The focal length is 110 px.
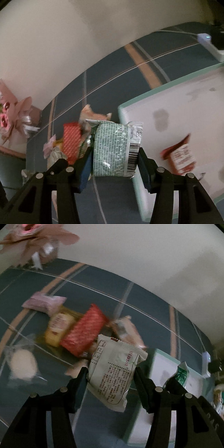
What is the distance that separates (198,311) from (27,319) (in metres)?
0.67

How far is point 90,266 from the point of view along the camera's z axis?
1.240 ft

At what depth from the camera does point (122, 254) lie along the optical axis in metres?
0.32

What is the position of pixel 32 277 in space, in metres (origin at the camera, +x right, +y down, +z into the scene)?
(-0.295, -0.228, 0.267)

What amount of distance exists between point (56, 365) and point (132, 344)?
0.16 meters

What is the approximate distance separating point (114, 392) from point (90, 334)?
5.72 inches

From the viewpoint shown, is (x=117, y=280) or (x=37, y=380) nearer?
(x=37, y=380)

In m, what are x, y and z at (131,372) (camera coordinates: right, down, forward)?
(0.022, 0.040, 0.109)

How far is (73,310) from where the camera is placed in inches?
9.99

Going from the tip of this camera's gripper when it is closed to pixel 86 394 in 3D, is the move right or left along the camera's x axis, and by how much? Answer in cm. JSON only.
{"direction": "left", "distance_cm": 4.7}

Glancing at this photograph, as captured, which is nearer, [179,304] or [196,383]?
[196,383]

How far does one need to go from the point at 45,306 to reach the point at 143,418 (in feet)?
1.14

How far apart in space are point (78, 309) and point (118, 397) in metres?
0.23

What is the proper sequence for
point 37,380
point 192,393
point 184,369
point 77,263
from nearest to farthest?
point 184,369 → point 37,380 → point 192,393 → point 77,263

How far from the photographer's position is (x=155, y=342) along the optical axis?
0.941ft

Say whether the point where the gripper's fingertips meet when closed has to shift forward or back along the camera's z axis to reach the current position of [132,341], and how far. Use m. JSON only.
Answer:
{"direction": "forward", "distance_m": 0.093}

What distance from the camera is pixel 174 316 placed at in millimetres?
390

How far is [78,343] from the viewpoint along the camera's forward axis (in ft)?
0.66

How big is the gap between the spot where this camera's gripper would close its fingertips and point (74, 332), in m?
0.11

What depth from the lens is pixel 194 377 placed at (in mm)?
278

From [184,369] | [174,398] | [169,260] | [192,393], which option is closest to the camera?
[174,398]

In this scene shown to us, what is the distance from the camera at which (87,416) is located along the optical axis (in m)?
0.16

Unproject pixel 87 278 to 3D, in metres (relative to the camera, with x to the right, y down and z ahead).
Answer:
(-0.085, -0.206, 0.330)

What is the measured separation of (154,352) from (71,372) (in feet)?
0.61

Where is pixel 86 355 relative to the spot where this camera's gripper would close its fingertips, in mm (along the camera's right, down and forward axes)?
(-46, -5, 70)

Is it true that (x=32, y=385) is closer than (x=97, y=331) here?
Yes

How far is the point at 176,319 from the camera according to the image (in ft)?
1.26
